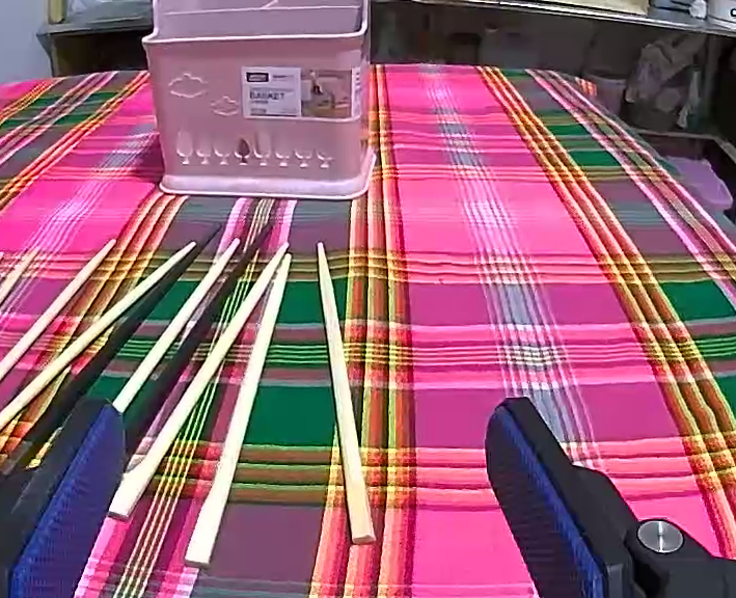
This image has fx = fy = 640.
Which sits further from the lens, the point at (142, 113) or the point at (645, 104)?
the point at (645, 104)

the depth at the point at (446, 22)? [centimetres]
155.2 centimetres

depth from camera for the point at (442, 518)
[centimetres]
21.0 centimetres

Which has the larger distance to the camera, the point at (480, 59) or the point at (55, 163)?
the point at (480, 59)

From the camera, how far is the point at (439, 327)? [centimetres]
30.1 centimetres

